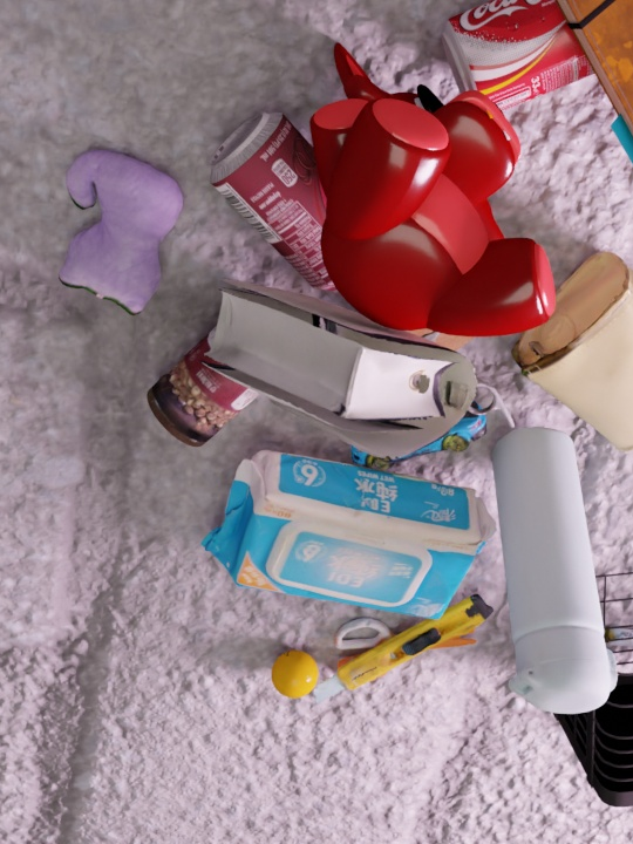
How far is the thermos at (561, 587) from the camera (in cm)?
79.0
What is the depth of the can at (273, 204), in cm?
70.1
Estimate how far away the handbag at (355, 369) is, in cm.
68.2
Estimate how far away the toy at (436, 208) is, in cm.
63.6
